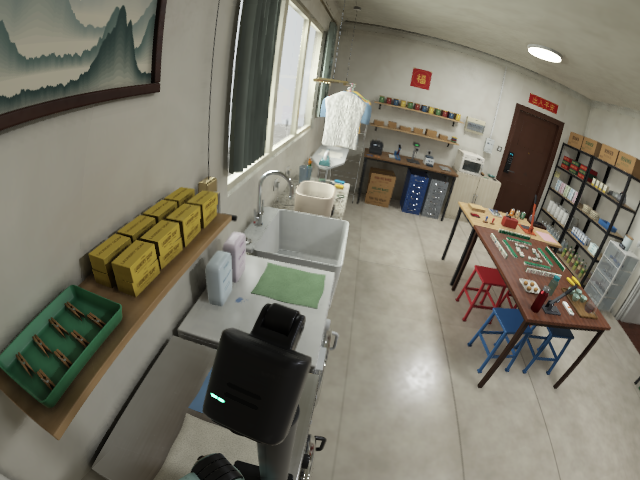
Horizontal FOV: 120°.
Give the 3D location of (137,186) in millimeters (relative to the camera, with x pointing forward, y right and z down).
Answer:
(744, -513, -150)

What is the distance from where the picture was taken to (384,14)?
2.988 meters

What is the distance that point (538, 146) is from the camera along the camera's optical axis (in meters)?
4.146

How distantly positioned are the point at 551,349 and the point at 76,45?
10.878 ft

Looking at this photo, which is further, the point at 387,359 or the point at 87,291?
the point at 387,359

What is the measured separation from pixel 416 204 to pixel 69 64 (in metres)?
4.553

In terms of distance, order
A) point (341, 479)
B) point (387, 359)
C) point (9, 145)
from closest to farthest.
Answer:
point (9, 145) → point (341, 479) → point (387, 359)

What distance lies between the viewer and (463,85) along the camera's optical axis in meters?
3.929

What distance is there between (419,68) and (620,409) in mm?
4995

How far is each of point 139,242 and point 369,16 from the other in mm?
4082

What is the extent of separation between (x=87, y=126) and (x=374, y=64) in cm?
446.8

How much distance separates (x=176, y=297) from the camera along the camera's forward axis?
1.088 meters

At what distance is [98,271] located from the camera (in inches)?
22.08

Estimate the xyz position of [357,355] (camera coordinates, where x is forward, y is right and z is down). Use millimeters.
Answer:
(2119, 275, 848)

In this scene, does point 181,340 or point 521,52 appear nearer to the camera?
point 181,340

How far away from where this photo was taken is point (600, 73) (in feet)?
6.530

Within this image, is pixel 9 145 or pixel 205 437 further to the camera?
pixel 205 437

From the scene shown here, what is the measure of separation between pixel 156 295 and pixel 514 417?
2373 mm

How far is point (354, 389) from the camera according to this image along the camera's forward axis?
185.4 centimetres

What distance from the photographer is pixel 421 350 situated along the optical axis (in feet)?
7.257

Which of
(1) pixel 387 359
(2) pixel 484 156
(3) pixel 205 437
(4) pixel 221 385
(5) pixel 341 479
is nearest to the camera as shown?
(4) pixel 221 385

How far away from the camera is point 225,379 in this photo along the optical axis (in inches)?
7.33

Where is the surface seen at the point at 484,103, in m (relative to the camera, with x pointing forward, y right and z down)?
(3.990, 2.591, -2.150)
